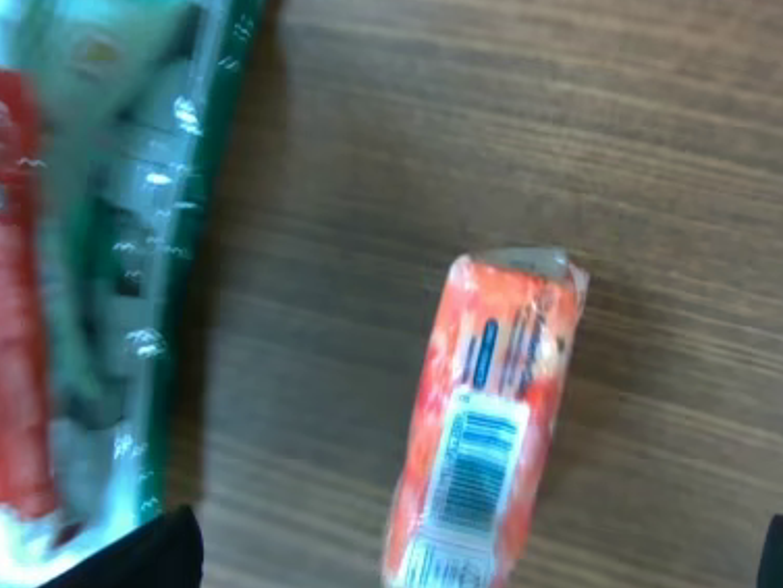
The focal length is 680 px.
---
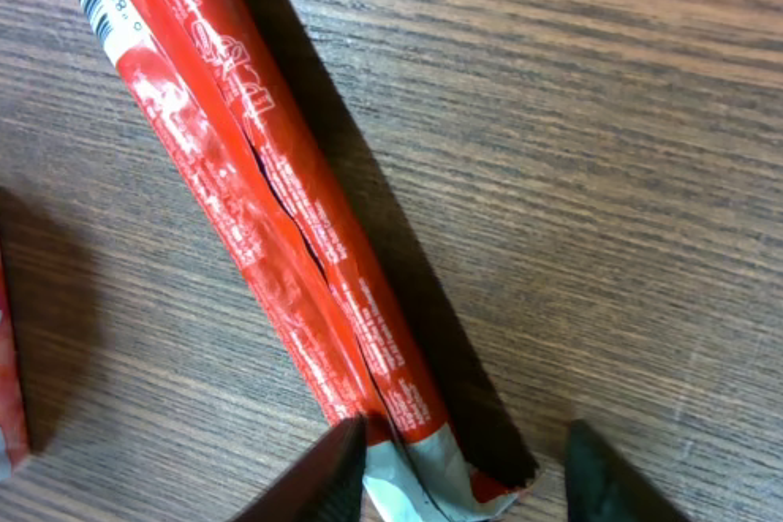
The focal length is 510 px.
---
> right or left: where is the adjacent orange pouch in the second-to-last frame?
Right.
